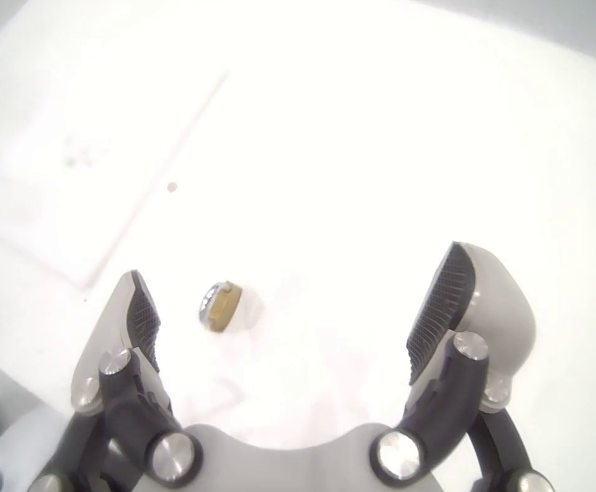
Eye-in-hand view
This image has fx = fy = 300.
- the padlock near (219, 308) camera range (millimetres): 239
- the spot at pixel (515, 97) depth value (millimetres): 329
- real distance the padlock near (219, 308) to the spot at pixel (139, 373) (millimetres): 164
- depth of the spot at pixel (407, 123) (millimetres): 327
- more distant of the spot at pixel (507, 454) / the spot at pixel (209, 414): spot at pixel (209, 414)
- the spot at pixel (182, 400) observed depth (millimetres): 258
